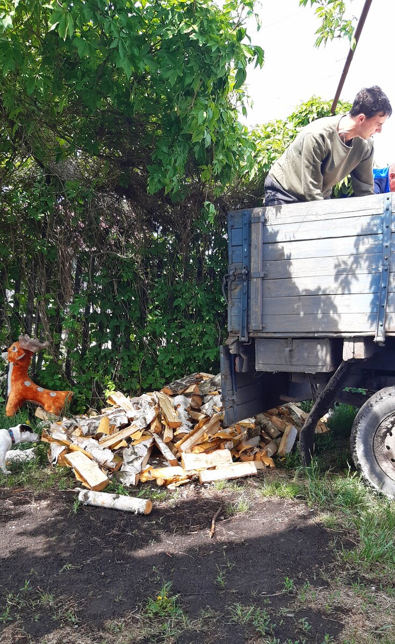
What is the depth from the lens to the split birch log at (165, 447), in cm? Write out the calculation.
Edges: (152, 433), (176, 465)
True size parallel to the image plane ≈ 37.5 cm
Apparent size = sqrt((176 - 152)^2 + (465 - 433)^2) = 40 px
Focal length ≈ 470 px
Depth = focal length * true size / apparent size = 470 * 37.5 / 40 = 440.6 cm
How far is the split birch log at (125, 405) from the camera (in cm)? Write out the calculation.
Edges: (110, 393), (135, 414)
True size parallel to the image plane ≈ 36.7 cm
Apparent size = sqrt((135 - 110)^2 + (414 - 393)^2) = 33 px
Depth = focal length * true size / apparent size = 470 * 36.7 / 33 = 522.7 cm
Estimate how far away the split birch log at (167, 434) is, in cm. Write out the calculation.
Edges: (167, 425), (166, 443)
True size parallel to the image plane ≈ 17.4 cm
Apparent size = sqrt((167 - 166)^2 + (443 - 425)^2) = 18 px
Depth = focal length * true size / apparent size = 470 * 17.4 / 18 = 454.3 cm
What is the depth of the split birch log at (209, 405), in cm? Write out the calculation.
Edges: (210, 395), (210, 416)
True size parallel to the image plane ≈ 23.0 cm
Apparent size = 416 - 395 = 21 px
Depth = focal length * true size / apparent size = 470 * 23.0 / 21 = 514.8 cm
